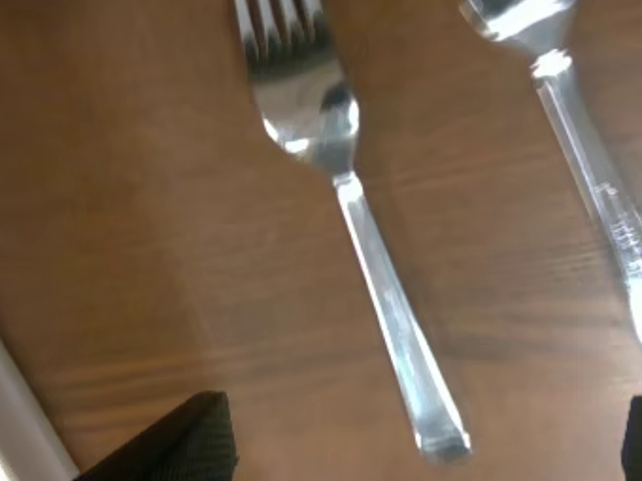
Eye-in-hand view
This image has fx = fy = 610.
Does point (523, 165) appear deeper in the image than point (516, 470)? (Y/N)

N

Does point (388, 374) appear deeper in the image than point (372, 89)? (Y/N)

Y

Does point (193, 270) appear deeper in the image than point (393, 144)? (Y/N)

Y

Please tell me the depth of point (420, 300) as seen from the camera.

About 20.3 centimeters

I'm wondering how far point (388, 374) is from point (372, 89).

About 10.0 centimeters

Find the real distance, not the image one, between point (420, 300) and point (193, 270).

About 7.6 centimeters

